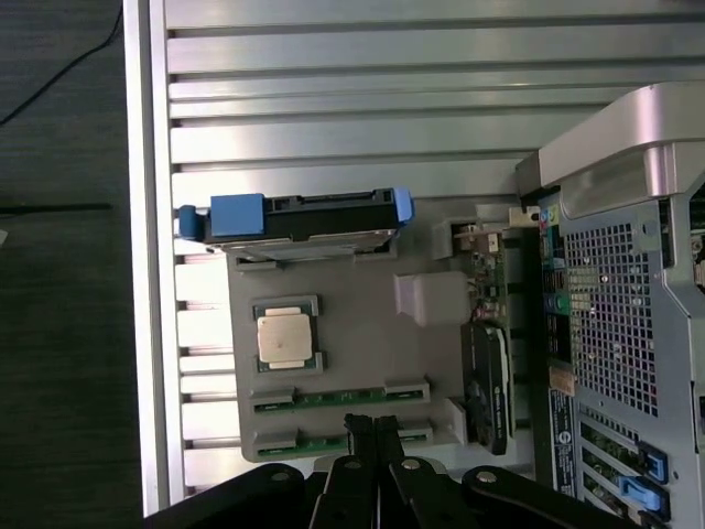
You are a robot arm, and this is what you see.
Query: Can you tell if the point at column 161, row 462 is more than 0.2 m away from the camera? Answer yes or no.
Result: Yes
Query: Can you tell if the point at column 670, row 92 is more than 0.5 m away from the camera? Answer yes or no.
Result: No
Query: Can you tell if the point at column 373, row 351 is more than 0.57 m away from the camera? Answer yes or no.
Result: No
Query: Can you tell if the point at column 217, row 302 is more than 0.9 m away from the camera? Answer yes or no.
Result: No
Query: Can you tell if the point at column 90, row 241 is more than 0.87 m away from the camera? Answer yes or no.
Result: Yes
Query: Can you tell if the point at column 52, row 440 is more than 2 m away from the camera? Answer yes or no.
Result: No
